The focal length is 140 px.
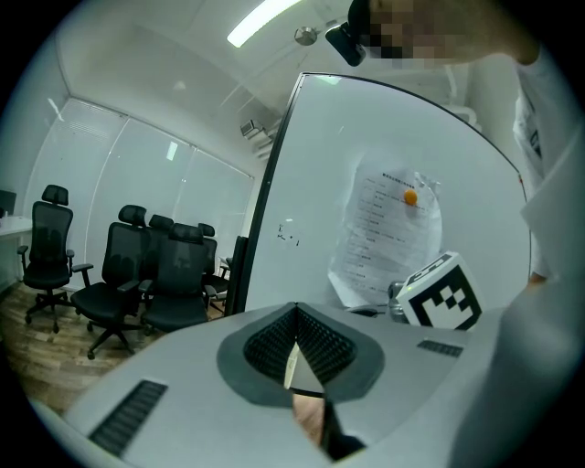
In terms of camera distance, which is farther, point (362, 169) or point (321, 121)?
point (321, 121)

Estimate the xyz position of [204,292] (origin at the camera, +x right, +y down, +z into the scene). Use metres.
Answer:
(-0.952, 0.619, 1.260)

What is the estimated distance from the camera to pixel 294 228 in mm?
250

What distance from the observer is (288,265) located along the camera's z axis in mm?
245

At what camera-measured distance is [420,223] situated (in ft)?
0.70

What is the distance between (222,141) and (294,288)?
8.566 ft

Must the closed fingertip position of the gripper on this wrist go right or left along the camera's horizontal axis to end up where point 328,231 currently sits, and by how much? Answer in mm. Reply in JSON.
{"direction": "right", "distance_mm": 54}

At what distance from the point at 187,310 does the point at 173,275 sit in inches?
14.76

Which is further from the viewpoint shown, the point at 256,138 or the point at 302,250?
the point at 256,138

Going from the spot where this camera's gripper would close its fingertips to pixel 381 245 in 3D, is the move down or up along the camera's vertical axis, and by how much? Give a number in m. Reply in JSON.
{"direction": "up", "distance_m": 0.033}

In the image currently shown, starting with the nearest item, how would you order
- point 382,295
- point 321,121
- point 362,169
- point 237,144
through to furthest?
point 382,295 → point 362,169 → point 321,121 → point 237,144

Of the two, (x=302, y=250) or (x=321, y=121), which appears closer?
(x=302, y=250)

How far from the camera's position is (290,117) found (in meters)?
0.28

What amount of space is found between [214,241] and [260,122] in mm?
2393

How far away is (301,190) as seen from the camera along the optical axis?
0.840 feet

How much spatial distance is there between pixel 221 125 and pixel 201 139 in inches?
17.45

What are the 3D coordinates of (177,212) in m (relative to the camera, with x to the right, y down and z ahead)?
(-1.636, -0.307, 1.605)

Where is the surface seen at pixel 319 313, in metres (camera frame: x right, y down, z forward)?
(0.018, 0.055, 0.087)

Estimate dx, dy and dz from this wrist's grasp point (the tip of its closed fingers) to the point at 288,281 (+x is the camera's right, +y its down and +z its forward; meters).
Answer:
(-0.017, 0.032, 0.132)

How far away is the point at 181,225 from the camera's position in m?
1.19

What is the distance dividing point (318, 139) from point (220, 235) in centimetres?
227.0

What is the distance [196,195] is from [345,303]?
230.7 centimetres

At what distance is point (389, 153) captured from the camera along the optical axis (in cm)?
23.7

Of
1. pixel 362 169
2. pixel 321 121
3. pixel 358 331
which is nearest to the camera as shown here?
pixel 358 331

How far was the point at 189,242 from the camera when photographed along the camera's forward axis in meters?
1.21

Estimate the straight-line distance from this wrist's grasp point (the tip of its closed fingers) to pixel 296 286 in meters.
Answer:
0.14

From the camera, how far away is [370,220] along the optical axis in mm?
230
